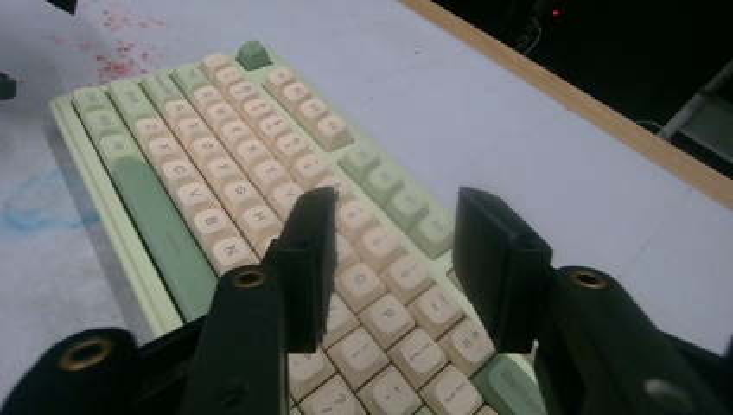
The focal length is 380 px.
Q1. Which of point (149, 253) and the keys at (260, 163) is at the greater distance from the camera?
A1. the keys at (260, 163)

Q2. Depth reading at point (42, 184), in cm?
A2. 20.1 cm

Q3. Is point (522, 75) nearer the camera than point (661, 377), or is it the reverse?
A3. point (661, 377)

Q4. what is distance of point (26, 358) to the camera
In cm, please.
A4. 14.7 cm

